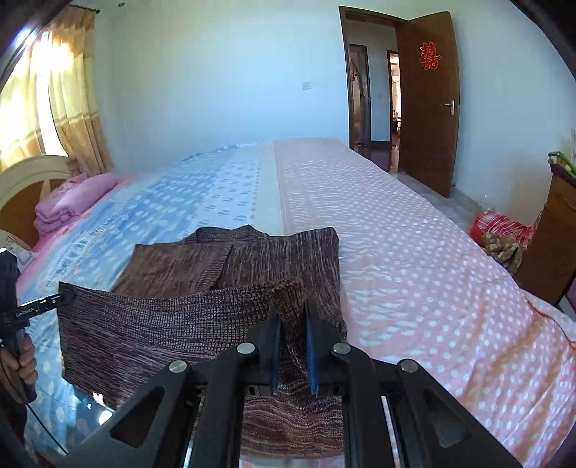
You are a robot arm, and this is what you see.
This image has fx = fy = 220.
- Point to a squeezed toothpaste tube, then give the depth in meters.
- Not in frame
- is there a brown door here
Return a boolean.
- True
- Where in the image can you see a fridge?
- Not in this picture
